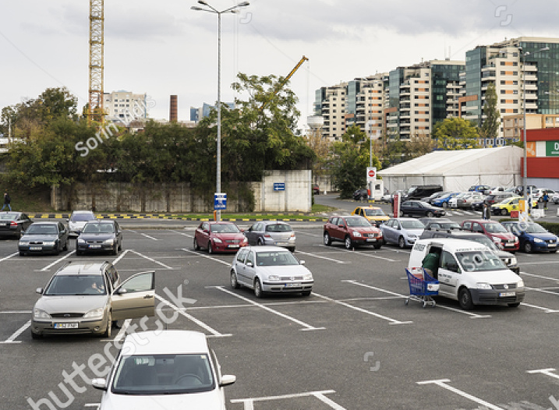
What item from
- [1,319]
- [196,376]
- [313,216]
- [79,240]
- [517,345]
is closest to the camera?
[196,376]

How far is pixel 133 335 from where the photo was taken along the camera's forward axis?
10.7 metres

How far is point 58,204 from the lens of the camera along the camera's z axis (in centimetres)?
6182

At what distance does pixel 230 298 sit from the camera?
70.8ft

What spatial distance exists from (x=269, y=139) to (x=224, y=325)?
143 ft

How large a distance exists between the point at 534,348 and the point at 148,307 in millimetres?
8678

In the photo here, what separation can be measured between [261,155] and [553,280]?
1540 inches

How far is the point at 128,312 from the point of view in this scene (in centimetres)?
1730

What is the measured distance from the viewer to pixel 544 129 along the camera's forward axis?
75.2 m

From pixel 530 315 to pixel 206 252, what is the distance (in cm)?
1827

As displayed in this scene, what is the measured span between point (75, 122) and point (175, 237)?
23136mm

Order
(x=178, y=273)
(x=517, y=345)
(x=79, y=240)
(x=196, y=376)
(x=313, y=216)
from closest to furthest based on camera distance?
(x=196, y=376) → (x=517, y=345) → (x=178, y=273) → (x=79, y=240) → (x=313, y=216)

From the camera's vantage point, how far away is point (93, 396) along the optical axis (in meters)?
12.2

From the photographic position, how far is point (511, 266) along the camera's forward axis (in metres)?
25.2

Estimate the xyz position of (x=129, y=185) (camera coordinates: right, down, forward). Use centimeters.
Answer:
(-1222, -163, 6259)

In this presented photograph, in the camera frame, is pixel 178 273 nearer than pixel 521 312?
No

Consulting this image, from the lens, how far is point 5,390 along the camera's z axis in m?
12.5

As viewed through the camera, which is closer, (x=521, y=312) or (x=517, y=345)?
(x=517, y=345)

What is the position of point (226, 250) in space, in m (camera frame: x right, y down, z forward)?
(-2.27, 1.99, 33.22)

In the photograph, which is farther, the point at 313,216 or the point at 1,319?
the point at 313,216

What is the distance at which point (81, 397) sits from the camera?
39.4ft

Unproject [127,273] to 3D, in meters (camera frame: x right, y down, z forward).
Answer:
(-5.15, 2.34, 26.33)

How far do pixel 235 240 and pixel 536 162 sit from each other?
171ft
